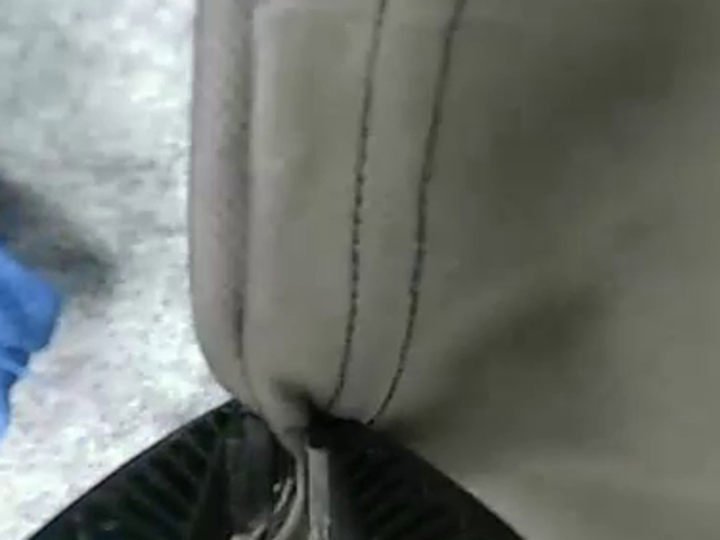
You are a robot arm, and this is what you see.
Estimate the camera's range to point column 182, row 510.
About 3.8 inches.
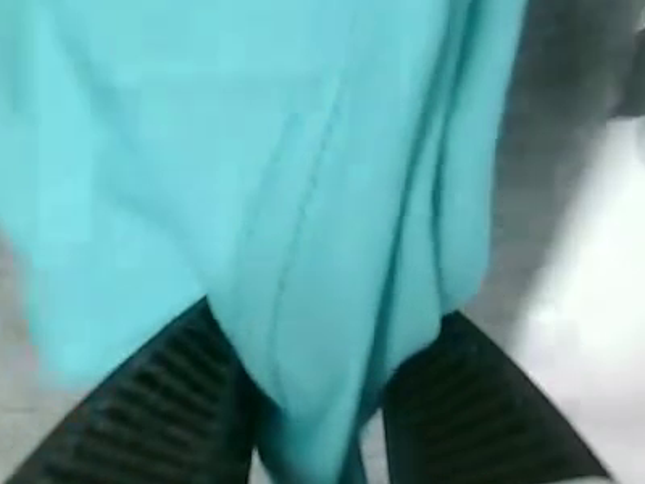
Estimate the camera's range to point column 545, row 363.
About 7.1 inches.
